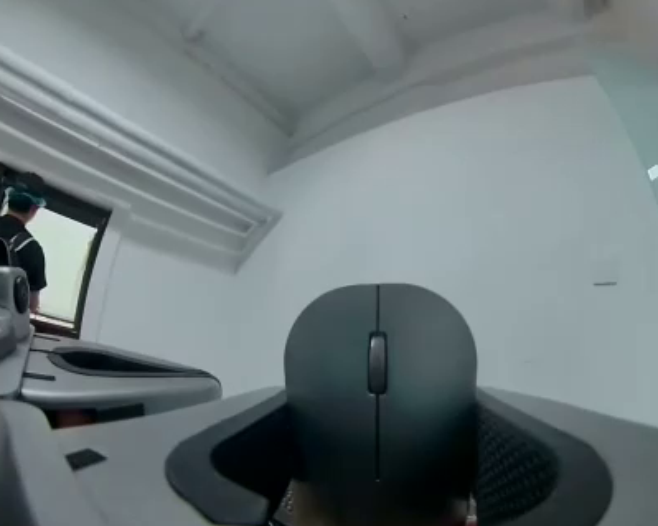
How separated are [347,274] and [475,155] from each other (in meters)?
0.868

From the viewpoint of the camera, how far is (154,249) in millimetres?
1568

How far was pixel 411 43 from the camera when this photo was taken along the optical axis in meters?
1.547

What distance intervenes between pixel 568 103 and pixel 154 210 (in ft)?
8.098

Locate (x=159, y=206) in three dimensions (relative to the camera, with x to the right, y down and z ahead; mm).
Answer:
(-1173, -379, 1593)

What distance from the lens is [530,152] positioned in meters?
0.819

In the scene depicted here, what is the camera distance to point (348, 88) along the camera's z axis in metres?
2.009

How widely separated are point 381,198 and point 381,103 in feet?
3.418

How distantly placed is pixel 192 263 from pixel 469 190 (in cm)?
180.6

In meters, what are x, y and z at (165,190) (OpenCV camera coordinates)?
(-1.125, -0.487, 1.585)

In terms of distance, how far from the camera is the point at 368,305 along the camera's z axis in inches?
3.42

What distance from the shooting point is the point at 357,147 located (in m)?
1.523

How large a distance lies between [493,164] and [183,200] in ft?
6.276

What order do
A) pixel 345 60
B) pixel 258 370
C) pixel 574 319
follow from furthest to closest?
pixel 345 60 → pixel 258 370 → pixel 574 319

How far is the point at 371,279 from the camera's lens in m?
1.179

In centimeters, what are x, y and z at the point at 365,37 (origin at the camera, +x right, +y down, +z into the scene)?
(18.7, -163.8, 144.1)

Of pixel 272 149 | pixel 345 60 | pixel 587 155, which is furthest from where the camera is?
pixel 272 149

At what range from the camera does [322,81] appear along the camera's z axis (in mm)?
1972

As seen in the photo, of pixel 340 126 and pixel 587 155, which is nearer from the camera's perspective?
pixel 587 155

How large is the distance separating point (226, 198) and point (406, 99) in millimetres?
1444

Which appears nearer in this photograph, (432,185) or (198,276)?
(432,185)

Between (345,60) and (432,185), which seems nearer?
(432,185)

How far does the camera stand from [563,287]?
637mm
